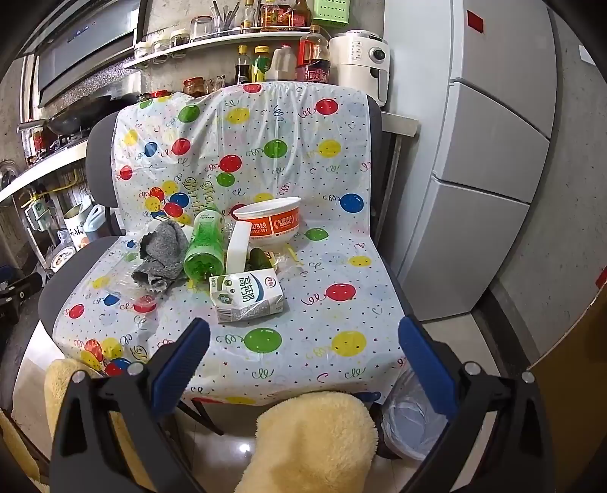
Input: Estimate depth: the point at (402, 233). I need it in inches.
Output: About 27.7in from the camera.
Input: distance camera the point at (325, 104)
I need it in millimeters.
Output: Close to 445mm.
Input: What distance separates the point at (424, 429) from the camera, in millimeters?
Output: 348mm, roughly.
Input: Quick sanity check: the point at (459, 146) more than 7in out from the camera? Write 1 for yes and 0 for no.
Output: 1
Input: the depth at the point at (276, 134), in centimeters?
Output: I'd estimate 46.5cm.
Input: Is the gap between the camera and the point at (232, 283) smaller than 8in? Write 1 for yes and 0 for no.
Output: 0
